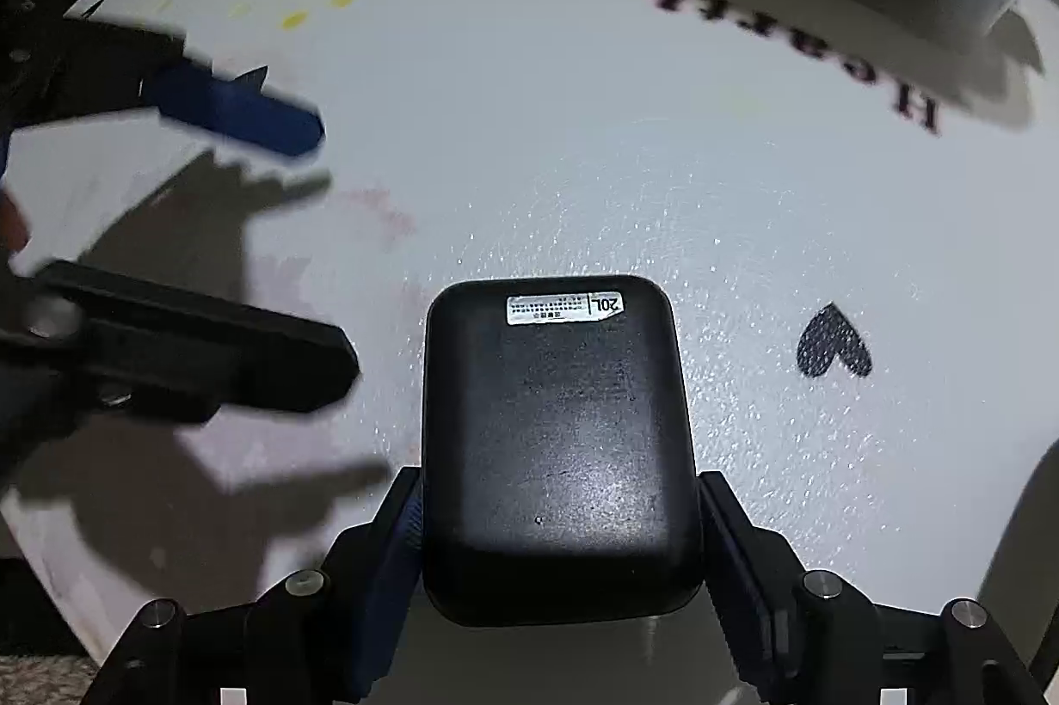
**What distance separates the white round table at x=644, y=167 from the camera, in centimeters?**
around 16.7 centimeters

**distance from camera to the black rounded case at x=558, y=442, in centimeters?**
around 10.9 centimeters

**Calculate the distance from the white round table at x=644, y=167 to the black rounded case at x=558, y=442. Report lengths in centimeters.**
around 10.1 centimeters

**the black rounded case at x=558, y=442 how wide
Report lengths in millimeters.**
around 59 millimeters

